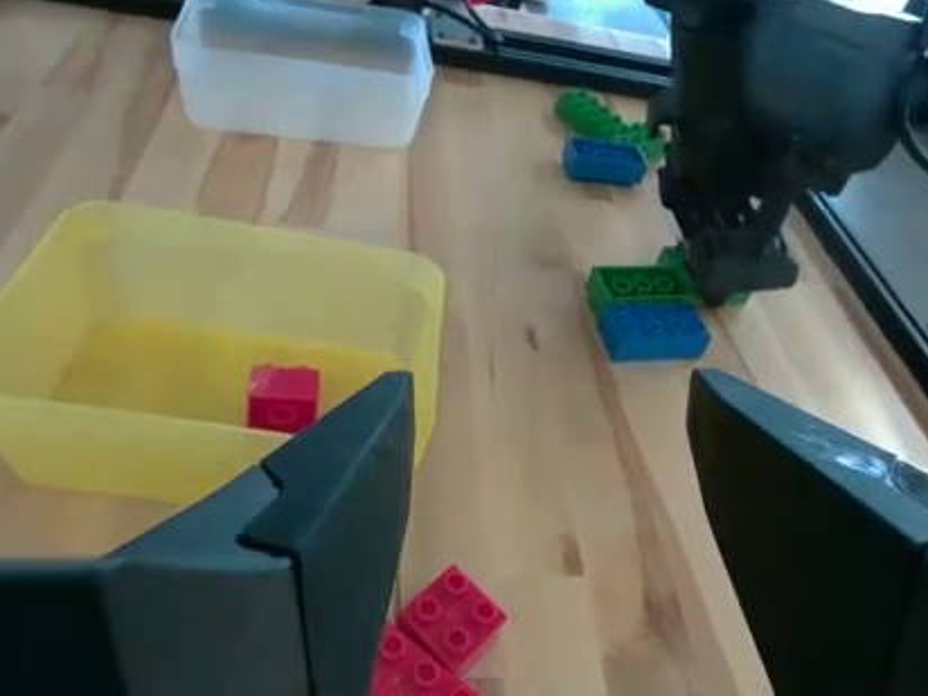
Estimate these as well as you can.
Along where the gripper points, the separation between its tips and the red block located at x=451, y=618 is 132 mm.
Compared with the fingertips, the blue block located at x=652, y=332 sits off to the side by 81 mm right.
The remaining forward travel before the fingers are even with the green two-by-four brick located at x=622, y=282 is 355 mm.
In this image, the yellow tray located at x=156, y=300 sits on the gripper's left.
In its own frame, the gripper should go toward the red block located at x=451, y=618 by 30 mm left and 170 mm down.
